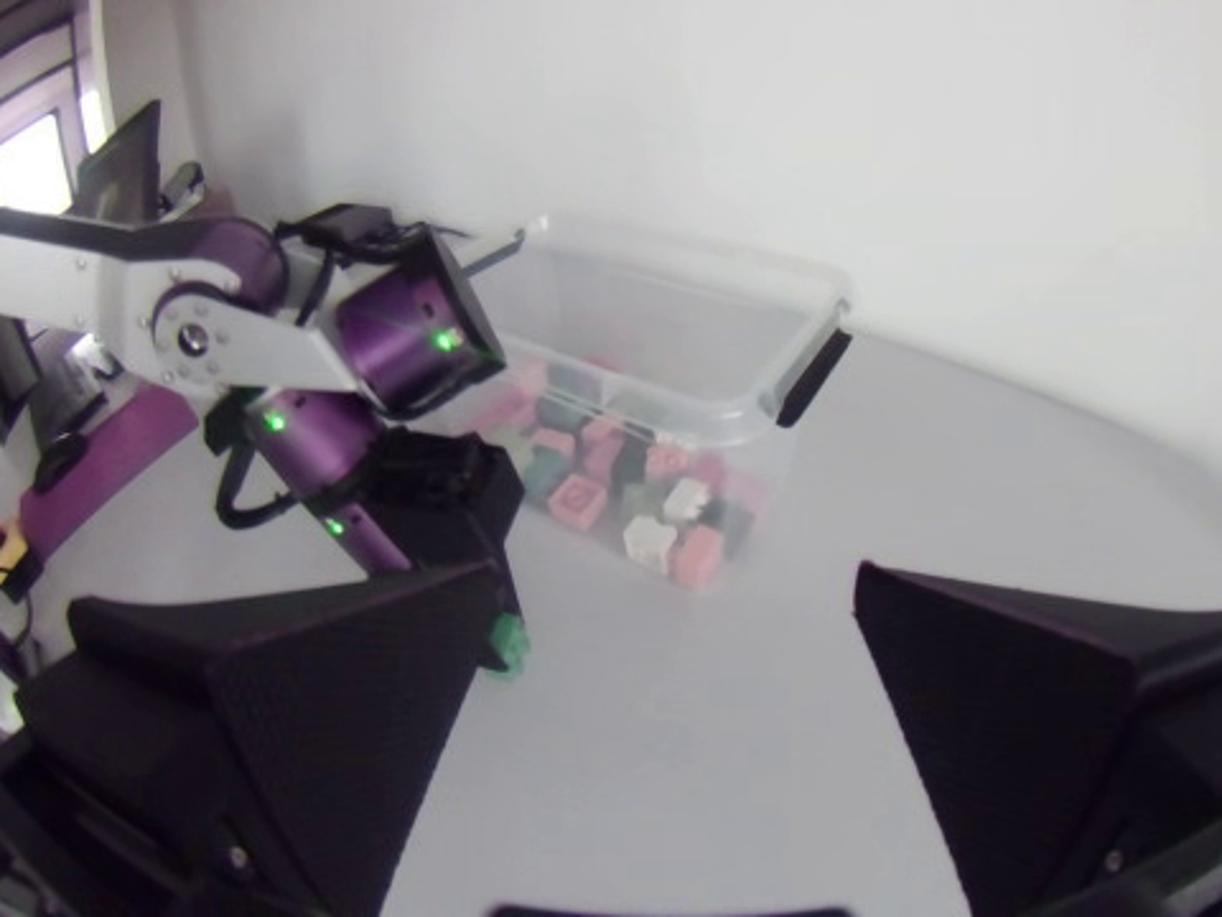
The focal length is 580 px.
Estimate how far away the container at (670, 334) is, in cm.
42.5
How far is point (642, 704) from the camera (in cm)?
31.8
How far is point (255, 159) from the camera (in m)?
1.307
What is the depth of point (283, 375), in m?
0.175
